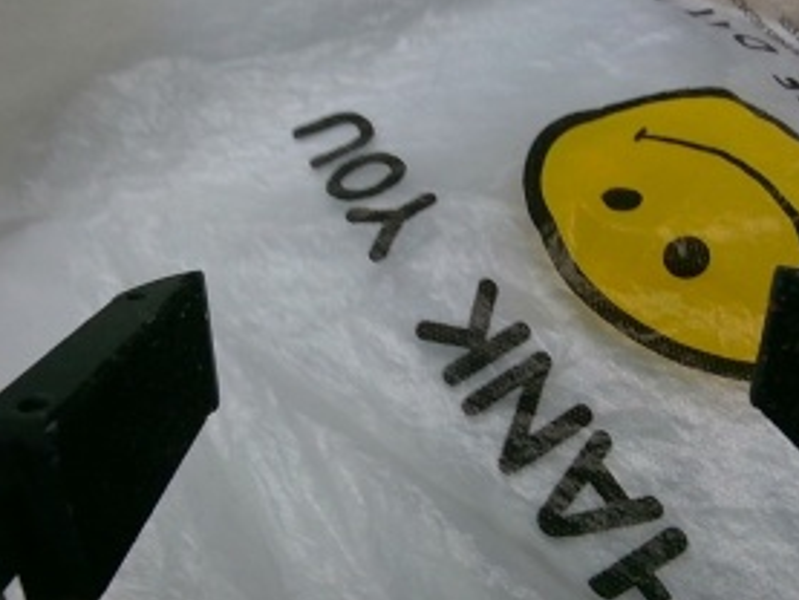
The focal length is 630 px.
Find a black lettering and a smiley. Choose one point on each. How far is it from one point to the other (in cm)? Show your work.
Black lettering: at (624, 514), depth ≈ 15.4 cm
Smiley: at (685, 197), depth ≈ 20.9 cm
Difference in the image plane ≈ 9.3 cm
Depth difference = 20.9 - 15.4 = 5.5 cm
Straight-line distance = √(difference in the image plane² + depth difference²) = √(9.3² + 5.5²) = 10.8 cm
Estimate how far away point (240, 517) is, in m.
0.160
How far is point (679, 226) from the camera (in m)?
0.200
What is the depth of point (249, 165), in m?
0.240
